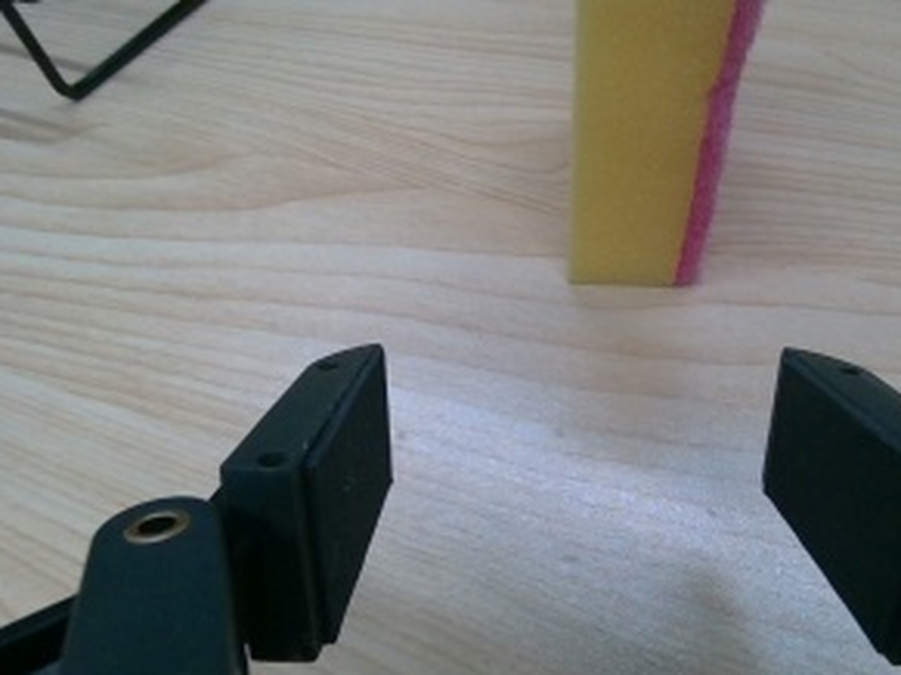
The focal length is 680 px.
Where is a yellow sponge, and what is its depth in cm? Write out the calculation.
Pixel: (636, 131)
Opposite edges: (575, 138), (726, 144)
Size in the image = sqrt((726 - 575)^2 + (144 - 138)^2) = 151 px
Real size: about 2.9 cm
Depth = focal length * real size / size in the image = 680 * 2.9 / 151 = 13.1 cm
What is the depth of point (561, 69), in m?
0.214
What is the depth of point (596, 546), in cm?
12.8
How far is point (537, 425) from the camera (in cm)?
14.3
